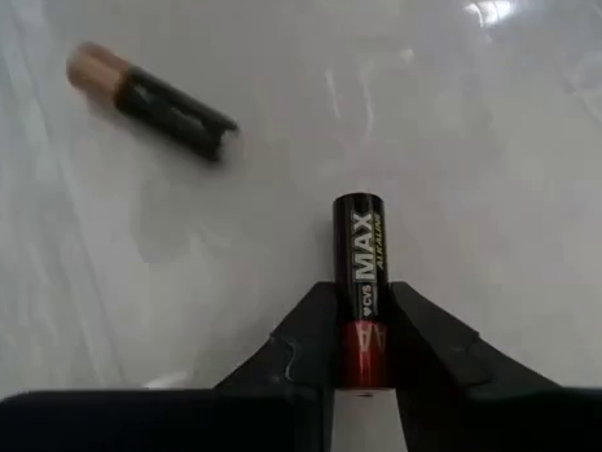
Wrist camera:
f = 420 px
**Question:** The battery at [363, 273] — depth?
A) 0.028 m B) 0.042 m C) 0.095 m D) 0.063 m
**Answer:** C) 0.095 m

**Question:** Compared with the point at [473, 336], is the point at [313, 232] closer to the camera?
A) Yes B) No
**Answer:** B) No

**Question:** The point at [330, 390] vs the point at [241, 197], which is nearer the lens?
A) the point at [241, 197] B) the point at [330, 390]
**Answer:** B) the point at [330, 390]

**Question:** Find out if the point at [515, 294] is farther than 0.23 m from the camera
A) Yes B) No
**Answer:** B) No

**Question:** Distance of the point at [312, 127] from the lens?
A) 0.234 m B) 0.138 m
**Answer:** B) 0.138 m

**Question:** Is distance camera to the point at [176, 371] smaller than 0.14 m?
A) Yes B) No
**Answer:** A) Yes

